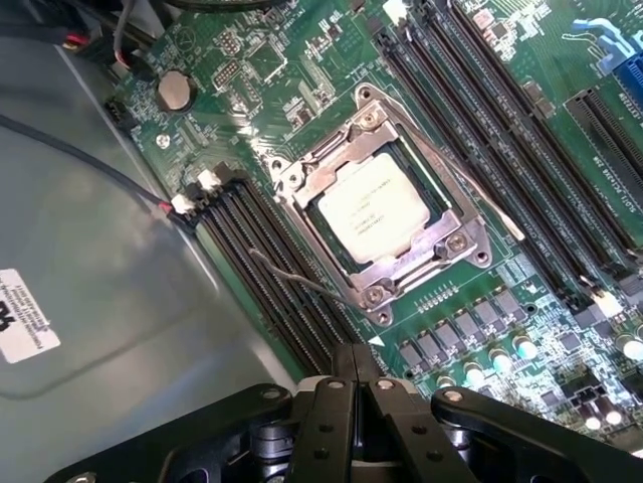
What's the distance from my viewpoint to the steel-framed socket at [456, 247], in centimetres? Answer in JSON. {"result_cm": 17.9}
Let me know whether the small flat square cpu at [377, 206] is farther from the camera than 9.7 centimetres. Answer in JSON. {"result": true}
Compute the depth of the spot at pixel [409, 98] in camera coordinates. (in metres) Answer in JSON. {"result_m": 0.181}
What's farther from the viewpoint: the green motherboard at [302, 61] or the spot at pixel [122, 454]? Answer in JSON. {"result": "green motherboard at [302, 61]"}
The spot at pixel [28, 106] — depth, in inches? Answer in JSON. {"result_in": 7.0}
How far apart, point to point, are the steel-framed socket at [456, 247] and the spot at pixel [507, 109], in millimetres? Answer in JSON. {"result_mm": 63}
